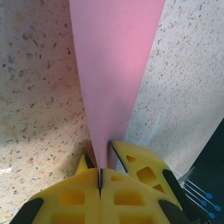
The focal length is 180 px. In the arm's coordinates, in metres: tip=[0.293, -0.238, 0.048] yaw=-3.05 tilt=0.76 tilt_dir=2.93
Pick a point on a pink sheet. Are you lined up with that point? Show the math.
Pink sheet: at (112, 70)
Going straight down, the gripper lands at: (60, 137)
Gap right in the image ≈ 0.042 m
Gap up in the image ≈ 0.034 m
Image right, in the arm's axes = (cos(yaw), sin(yaw)) = (cos(-3.05), sin(-3.05)) = (-0.996, -0.091)
Image up, in the arm's axes = (-sin(yaw), cos(yaw)) = (0.091, -0.996)
Move = gap right · image right + gap up · image up = 0.042 · (-0.996, -0.091) + 0.034 · (0.091, -0.996) = (-0.039, -0.038) m
Goal = tip + move = (0.293, -0.238) + (-0.039, -0.038) = (0.254, -0.276) m
Length of the move = √((-0.039)² + (-0.038)²) = 0.054 m
Lined up (within 0.02 m)? 0.054 ≥ 0.02, so no
